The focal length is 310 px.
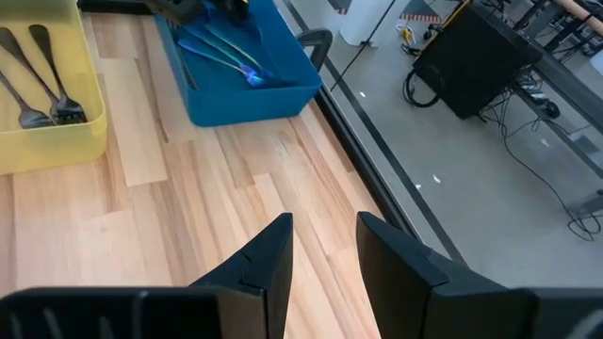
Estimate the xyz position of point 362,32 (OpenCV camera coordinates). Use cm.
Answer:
(48.0, -104.5, 229.3)

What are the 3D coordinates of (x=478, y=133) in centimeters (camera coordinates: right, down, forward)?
(133.2, -28.2, 225.2)

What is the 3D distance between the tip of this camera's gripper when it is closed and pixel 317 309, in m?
0.25

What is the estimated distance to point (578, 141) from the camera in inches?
94.69

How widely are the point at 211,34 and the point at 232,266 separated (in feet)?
1.71

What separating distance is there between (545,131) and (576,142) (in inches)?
9.75

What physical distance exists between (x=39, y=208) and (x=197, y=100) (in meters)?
0.19

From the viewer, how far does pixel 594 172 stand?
252.0 centimetres

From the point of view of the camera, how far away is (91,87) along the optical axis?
0.37m

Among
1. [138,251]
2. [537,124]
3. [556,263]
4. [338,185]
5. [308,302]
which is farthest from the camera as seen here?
[537,124]

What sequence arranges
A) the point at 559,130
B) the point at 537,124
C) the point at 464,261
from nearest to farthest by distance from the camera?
the point at 464,261 < the point at 559,130 < the point at 537,124

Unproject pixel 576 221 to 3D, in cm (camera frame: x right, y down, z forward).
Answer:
(188.8, 34.4, 205.9)

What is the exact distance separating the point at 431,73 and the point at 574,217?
1.39m

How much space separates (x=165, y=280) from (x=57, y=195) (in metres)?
0.14

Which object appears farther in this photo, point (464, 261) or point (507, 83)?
point (507, 83)

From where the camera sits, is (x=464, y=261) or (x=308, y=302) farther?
(x=464, y=261)

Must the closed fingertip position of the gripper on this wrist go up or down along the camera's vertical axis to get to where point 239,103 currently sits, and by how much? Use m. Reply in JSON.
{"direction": "up", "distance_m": 0.105}

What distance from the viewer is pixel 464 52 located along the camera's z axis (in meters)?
2.07

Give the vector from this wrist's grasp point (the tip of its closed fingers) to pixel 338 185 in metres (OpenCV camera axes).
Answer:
(0.045, 0.001, 0.317)

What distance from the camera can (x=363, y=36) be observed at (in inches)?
91.94

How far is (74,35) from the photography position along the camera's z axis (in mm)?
412

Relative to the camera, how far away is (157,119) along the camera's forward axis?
38.6 centimetres

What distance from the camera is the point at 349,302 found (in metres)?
0.34

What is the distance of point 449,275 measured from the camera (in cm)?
6.3

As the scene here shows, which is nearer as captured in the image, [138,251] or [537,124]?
[138,251]

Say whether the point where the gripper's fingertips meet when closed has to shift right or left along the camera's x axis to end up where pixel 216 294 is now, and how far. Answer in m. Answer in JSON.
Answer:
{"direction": "left", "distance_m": 0.020}

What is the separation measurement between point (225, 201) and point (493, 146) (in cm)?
240.7
